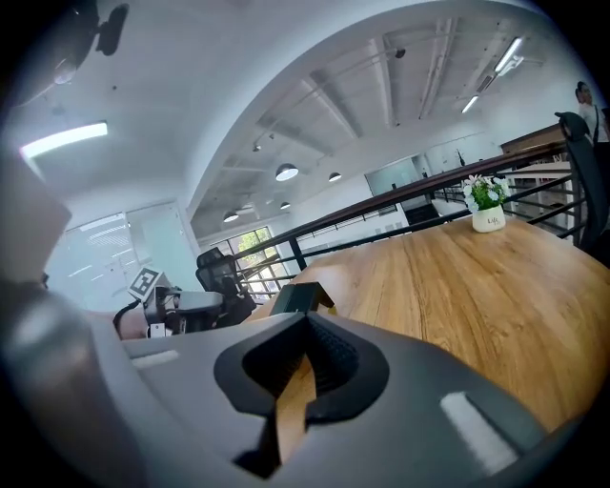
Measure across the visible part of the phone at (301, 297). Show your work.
True size: about 14.1 cm
Opposite edges: (275, 300), (328, 296)
Size in pixels = sqrt((328 - 275)^2 + (300 - 296)^2) = 53 px
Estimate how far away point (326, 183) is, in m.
5.91
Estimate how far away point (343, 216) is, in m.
0.92
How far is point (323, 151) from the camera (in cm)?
492.5
